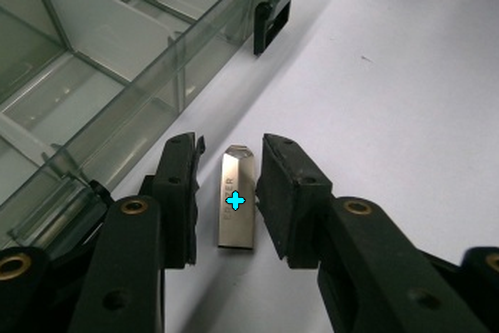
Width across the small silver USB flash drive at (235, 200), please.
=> 1.2 cm
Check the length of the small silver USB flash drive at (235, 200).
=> 3.7 cm
